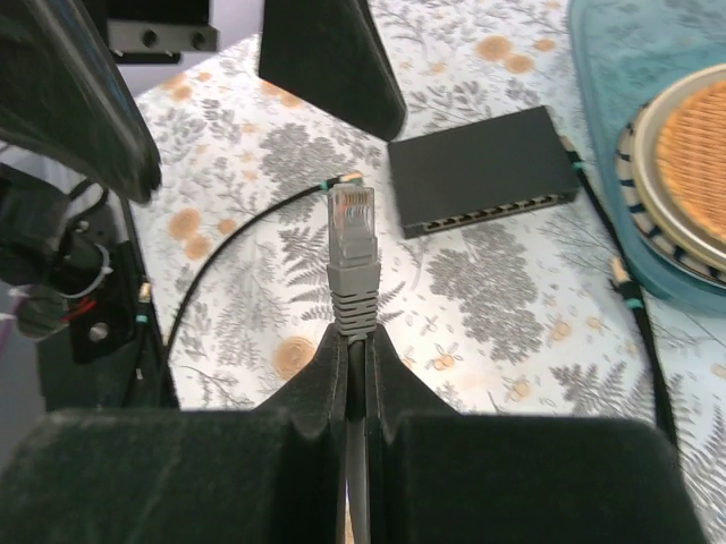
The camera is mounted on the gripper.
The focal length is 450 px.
<question>how far between the surface at x=237, y=179 and the surface at x=695, y=433
In inches, please. Roughly is fine. Just the number.</question>
<answer>19</answer>
<question>Can you tell if the surface at x=695, y=433 is closer to the camera than the surface at x=9, y=295?</question>
<answer>yep</answer>
<question>What's the spatial distance between the surface at x=9, y=295 and the surface at x=190, y=211, in inches? Roughly is fine. Just the number.</question>
<answer>9</answer>
<question>I wonder if the surface at x=237, y=179 is further away from the camera than the surface at x=394, y=261.</question>
<answer>yep</answer>
<question>the surface at x=554, y=266 further from lens than the surface at x=190, y=211</question>
<answer>nope</answer>
<question>Report the depth value at the surface at x=146, y=328. In inches, please. Roughly is fine. Just the number.</question>
<answer>18</answer>
